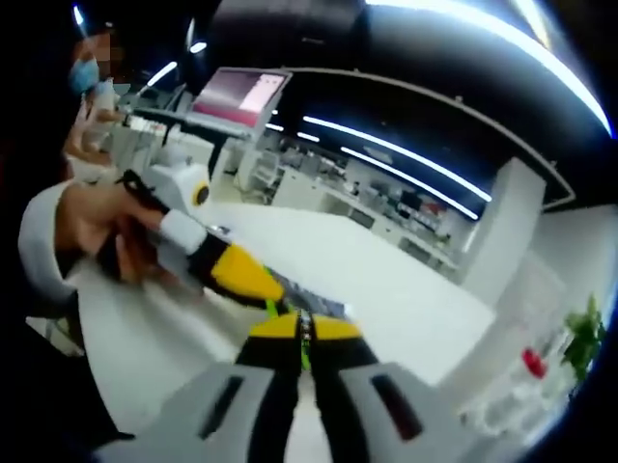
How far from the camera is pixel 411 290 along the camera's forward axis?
48.2 centimetres

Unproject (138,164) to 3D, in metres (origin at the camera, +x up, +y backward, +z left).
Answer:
(0.527, -1.163, 1.379)

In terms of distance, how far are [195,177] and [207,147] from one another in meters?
1.861

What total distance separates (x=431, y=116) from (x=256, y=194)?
3.407 metres

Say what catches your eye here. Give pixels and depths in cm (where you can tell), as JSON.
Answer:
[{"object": "pouch", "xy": [314, 299]}, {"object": "plant", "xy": [584, 338]}, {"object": "monitor", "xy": [246, 92], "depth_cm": 52.8}]

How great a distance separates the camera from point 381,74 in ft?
7.136

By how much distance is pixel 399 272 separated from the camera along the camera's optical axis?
0.593 m

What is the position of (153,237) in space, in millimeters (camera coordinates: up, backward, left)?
(-7, -130, 126)

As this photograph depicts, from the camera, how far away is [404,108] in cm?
280.3

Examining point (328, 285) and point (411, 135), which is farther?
point (411, 135)

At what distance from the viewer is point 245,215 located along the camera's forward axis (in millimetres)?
465

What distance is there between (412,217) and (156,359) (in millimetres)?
5033

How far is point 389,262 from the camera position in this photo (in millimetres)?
646

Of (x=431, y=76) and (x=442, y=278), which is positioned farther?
(x=431, y=76)

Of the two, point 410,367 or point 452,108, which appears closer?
point 410,367

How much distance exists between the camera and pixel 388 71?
204.3 cm

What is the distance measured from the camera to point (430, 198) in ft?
14.262

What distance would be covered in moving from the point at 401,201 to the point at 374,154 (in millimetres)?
1295
